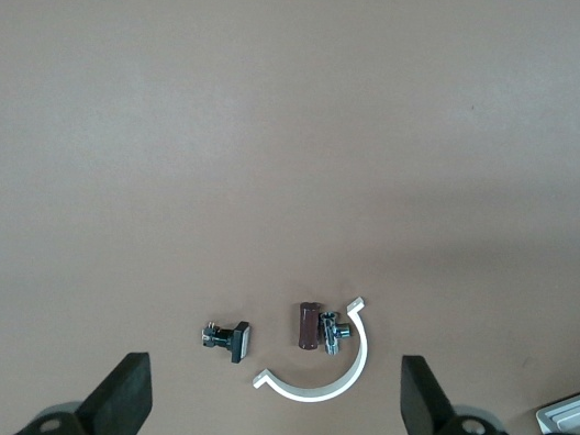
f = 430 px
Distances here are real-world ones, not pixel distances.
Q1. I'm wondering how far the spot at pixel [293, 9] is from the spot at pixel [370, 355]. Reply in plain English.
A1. Just about 49.5 cm.

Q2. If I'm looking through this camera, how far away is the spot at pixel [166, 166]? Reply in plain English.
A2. It's roughly 59.2 cm from the lens.

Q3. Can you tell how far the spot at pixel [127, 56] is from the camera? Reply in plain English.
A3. It's roughly 57.2 cm from the lens.

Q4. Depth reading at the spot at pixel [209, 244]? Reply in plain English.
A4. Close to 60.7 cm.

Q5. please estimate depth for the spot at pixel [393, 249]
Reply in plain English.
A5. 60.1 cm, roughly.

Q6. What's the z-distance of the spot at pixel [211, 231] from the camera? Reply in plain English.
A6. About 60.4 cm.

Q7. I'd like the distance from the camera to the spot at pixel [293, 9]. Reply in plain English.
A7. I'd estimate 55.7 cm.

